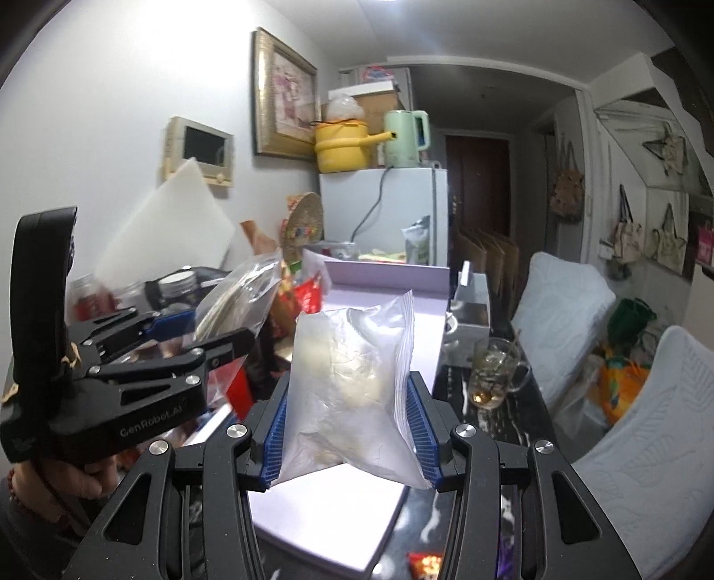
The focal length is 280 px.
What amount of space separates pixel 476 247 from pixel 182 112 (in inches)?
44.98

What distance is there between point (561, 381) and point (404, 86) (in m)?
1.764

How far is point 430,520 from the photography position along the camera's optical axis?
25.5cm

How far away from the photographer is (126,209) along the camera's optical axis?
14.63 inches

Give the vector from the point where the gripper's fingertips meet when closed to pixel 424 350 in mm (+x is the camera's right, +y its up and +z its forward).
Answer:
(110, -34, 275)

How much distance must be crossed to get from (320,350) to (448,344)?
0.418 metres

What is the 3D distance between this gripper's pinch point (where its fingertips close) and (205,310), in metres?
0.121

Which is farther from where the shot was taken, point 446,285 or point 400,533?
point 446,285

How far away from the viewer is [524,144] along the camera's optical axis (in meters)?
2.483

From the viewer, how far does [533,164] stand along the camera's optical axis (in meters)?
2.413

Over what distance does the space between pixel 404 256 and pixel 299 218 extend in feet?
1.489

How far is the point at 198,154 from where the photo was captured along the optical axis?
50.1 centimetres

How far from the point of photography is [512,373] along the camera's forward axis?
0.395 m

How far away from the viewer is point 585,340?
448mm

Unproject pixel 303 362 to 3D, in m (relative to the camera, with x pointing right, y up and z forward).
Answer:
(-0.020, -0.024, 0.109)

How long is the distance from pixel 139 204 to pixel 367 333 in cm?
55.4

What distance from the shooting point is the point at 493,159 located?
9.758 feet

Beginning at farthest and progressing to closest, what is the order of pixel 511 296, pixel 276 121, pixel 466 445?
pixel 511 296 > pixel 276 121 > pixel 466 445

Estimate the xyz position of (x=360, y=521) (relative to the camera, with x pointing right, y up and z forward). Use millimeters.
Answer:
(12, -269, 263)

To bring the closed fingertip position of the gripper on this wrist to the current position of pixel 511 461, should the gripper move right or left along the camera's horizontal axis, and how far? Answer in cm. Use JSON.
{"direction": "right", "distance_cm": 4.8}

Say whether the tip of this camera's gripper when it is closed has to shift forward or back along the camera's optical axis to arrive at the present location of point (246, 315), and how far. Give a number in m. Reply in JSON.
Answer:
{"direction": "forward", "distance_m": 0.045}

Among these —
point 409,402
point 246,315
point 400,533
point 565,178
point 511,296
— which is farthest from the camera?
point 565,178

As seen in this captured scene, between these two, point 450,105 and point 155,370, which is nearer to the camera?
point 155,370

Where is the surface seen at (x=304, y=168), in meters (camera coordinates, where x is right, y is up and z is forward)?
(-0.200, 0.576, 1.056)

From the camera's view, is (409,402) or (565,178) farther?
(565,178)

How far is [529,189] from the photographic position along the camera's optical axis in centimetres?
261.4

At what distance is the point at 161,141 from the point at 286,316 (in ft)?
1.578
